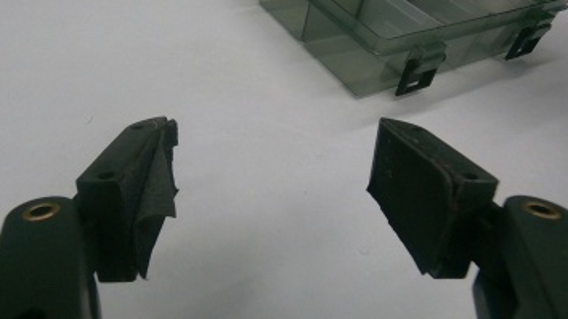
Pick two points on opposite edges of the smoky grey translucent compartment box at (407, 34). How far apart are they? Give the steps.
Physical size ≈ 18.1 cm
Endpoints: (292, 34), (543, 34)
Size in pixels = 543 − 292 = 251 px
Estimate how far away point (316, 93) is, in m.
0.213
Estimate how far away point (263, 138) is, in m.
0.184
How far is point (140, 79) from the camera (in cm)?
20.1
